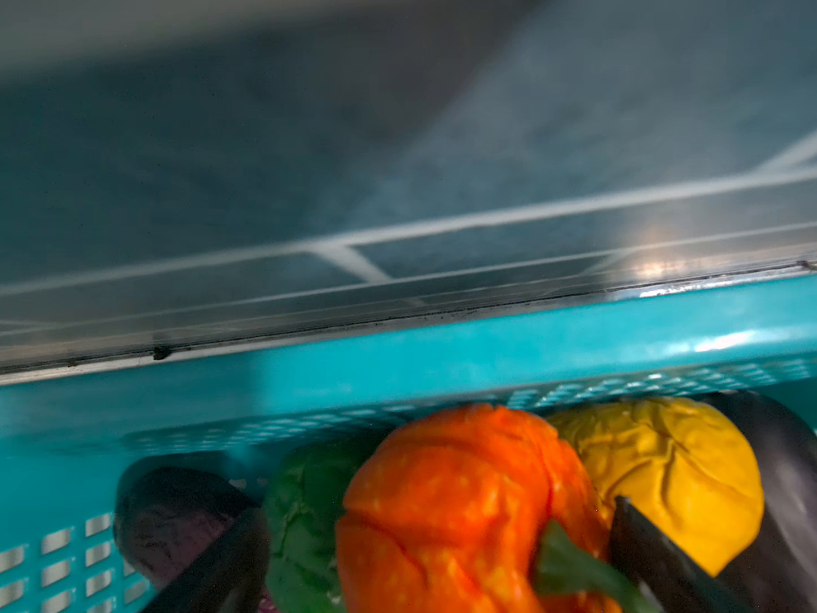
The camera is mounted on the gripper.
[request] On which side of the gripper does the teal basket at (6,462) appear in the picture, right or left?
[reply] Left.
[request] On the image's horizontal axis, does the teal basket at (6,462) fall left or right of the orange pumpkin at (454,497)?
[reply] Left.
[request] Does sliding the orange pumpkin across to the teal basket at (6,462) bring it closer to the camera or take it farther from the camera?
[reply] Farther.
